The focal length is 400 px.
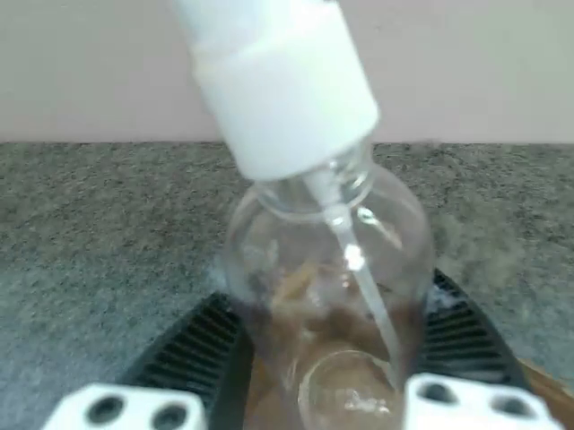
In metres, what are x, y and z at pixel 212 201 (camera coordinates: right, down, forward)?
(-0.042, -0.008, 0.229)

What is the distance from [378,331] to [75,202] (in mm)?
216

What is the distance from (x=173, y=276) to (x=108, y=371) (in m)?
0.05

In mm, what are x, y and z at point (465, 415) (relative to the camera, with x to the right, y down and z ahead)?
(30, 33, 67)

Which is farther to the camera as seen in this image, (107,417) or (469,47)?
(469,47)

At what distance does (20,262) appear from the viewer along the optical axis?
0.22m

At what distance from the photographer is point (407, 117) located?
23.5 centimetres

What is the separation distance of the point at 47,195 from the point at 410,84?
9.00 inches

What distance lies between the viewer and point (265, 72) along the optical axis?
0.205 ft

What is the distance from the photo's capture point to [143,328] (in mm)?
178

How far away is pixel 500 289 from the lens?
16.5 cm

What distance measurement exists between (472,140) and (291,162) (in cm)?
20.1

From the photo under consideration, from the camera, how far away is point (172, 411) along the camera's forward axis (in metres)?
0.07

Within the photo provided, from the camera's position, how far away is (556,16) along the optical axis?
0.598 ft

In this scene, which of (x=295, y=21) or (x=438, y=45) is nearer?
(x=295, y=21)

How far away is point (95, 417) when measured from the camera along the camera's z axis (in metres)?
0.07

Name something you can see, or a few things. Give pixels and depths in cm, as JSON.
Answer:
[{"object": "bottle", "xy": [326, 259], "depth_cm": 8.7}]

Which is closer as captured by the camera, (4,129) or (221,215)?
(221,215)
